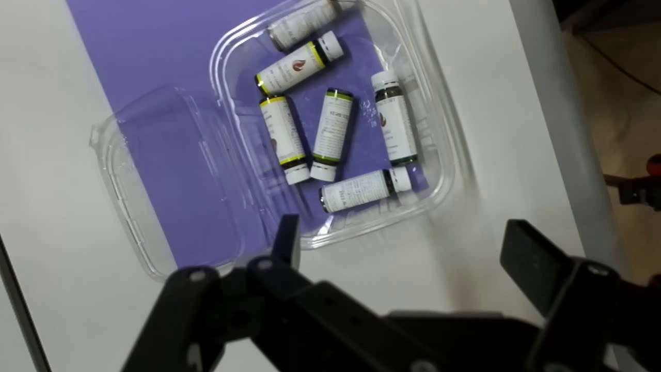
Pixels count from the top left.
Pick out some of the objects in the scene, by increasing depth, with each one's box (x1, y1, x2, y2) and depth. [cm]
1. small bottle: [371, 70, 418, 166]; 31.2 cm
2. small bottle: [255, 31, 343, 96]; 31.8 cm
3. small bottle: [311, 88, 354, 182]; 31.8 cm
4. small bottle: [267, 0, 353, 52]; 32.1 cm
5. small bottle: [319, 167, 412, 213]; 32.2 cm
6. small bottle: [260, 95, 310, 185]; 33.1 cm
7. purple sheet: [68, 0, 389, 267]; 36.9 cm
8. clear plastic container: [91, 0, 457, 278]; 37.3 cm

